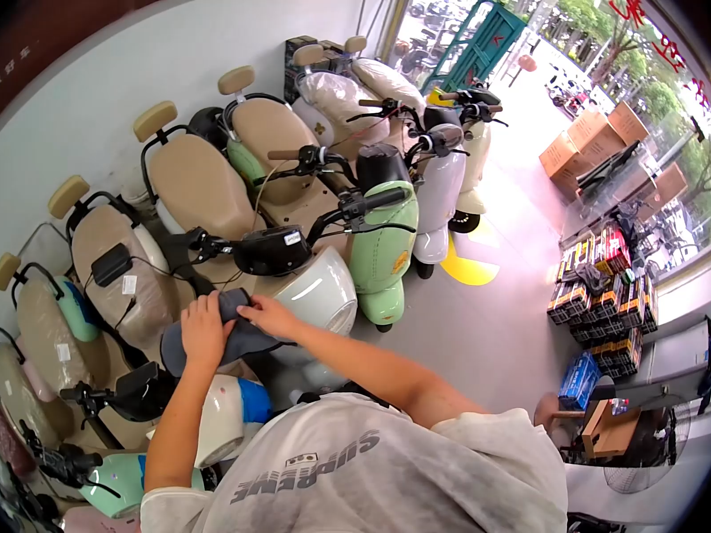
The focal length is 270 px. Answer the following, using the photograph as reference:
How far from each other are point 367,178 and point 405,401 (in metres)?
0.613

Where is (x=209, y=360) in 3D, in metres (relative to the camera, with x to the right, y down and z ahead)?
(-0.260, 0.169, 0.420)

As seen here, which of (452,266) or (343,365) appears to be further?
(452,266)

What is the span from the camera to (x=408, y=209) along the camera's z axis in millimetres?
1058

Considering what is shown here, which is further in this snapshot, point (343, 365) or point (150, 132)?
point (150, 132)

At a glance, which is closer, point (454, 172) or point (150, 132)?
point (150, 132)

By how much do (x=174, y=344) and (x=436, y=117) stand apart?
45.65 inches

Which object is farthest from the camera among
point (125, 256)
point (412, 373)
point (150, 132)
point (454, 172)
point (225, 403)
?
point (454, 172)

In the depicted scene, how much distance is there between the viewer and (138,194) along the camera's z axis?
4.536 ft

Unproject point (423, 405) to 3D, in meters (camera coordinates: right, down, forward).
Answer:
(0.098, 0.193, 0.340)

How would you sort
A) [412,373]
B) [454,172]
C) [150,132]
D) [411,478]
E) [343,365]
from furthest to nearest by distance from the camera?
[454,172] > [150,132] > [343,365] > [412,373] > [411,478]

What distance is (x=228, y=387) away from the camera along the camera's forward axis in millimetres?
660

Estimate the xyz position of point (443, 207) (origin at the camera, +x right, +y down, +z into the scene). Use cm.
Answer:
(46.0, -30.8, 135.5)

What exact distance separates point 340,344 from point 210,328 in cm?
24.7

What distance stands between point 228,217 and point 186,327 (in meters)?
0.624

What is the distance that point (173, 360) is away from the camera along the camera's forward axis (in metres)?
0.439

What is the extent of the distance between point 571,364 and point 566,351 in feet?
0.457

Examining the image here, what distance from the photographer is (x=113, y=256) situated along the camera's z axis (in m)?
0.719

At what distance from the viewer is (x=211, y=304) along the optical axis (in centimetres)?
47.9

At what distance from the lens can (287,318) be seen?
478mm

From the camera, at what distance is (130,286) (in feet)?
2.417

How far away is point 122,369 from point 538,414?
278.8 centimetres

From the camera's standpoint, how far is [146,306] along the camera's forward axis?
764mm
